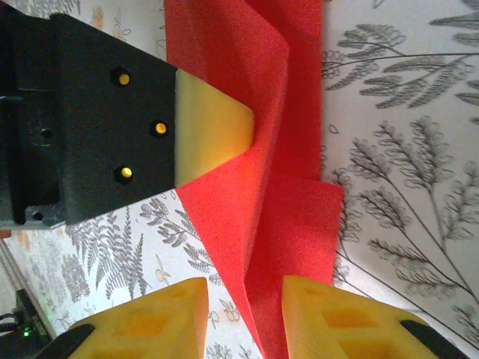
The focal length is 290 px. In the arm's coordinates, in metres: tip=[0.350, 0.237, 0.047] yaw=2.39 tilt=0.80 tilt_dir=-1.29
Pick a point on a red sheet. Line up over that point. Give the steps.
Red sheet: at (263, 213)
Where the gripper would land: (297, 263)
Offset right in the image ≈ -0.014 m
Offset up in the image ≈ 0.020 m
Image right, in the arm's axes = (cos(yaw), sin(yaw)) = (cos(2.39), sin(2.39)) = (-0.731, 0.683)
Image up, in the arm's axes = (-sin(yaw), cos(yaw)) = (-0.683, -0.731)
Move = offset right · image right + offset up · image up = -0.014 · (-0.731, 0.683) + 0.020 · (-0.683, -0.731) = (-0.003, -0.024) m
New position = tip + move = (0.350, 0.237) + (-0.003, -0.024) = (0.347, 0.213) m
Distance to move = √((-0.003)² + (-0.024)²) = 0.024 m
Already lined up (within 0.02 m)? 0.024 ≥ 0.02, so no
